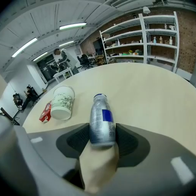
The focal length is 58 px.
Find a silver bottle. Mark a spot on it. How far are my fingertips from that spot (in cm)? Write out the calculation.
Where the fingertips would meet: pixel (99, 122), depth ≈ 10.7 cm
Silver bottle: pixel (102, 123), depth ≈ 8.8 cm
Ahead = object depth - fingertip depth = 8.8 - 10.7 = -1.9 cm
Right of the fingertips ≈ 0.6 cm
Down from the fingertips ≈ -0.9 cm
Straight-line distance = √(ahead² + right² + down²) = √((-1.9)² + 0.6² + (-0.9)²) = 2.2 cm
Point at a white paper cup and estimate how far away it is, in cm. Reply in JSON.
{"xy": [63, 102], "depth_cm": 13.9}
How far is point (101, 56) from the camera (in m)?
2.337
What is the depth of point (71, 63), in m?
1.597
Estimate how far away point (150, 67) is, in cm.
28.0
